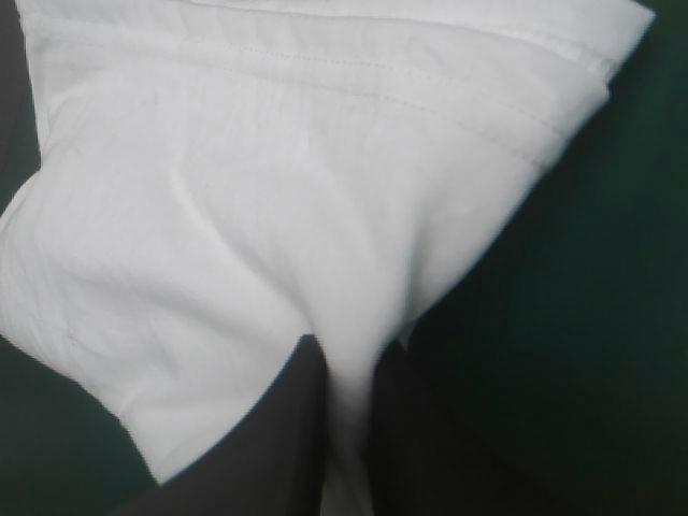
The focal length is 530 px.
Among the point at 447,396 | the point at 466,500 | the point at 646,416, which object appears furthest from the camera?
the point at 447,396

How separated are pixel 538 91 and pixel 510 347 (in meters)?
0.056

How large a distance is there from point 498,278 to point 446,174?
0.028 m

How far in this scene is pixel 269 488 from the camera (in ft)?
0.209

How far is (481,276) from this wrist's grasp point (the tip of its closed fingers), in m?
0.039

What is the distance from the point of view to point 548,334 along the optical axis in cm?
11.4

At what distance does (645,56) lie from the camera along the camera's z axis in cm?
10.9

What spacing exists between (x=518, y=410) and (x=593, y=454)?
17mm

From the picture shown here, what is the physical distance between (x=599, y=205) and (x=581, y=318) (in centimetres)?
2.4

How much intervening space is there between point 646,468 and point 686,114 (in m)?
0.067

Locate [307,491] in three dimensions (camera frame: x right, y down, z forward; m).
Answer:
(-0.005, 0.037, 0.077)

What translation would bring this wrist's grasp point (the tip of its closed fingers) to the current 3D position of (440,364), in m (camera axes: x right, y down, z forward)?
(0.023, 0.000, 0.009)

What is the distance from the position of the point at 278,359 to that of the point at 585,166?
0.259 feet

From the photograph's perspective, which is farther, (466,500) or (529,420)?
(529,420)

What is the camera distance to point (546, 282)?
0.381 feet

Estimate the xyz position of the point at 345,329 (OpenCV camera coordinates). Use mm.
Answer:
(1, 19, 107)

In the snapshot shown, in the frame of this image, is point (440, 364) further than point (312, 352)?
Yes

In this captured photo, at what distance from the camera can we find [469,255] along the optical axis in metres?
0.118

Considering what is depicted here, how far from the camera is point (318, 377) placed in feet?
0.319

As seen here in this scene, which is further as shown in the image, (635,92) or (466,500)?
(635,92)

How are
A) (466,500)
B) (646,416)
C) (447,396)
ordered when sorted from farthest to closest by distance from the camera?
(447,396)
(646,416)
(466,500)

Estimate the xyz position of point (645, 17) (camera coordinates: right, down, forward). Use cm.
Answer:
(6.1, -4.3, 10.8)

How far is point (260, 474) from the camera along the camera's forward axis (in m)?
0.068

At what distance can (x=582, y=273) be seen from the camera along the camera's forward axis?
0.365ft

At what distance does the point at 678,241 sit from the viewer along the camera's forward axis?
0.100 meters
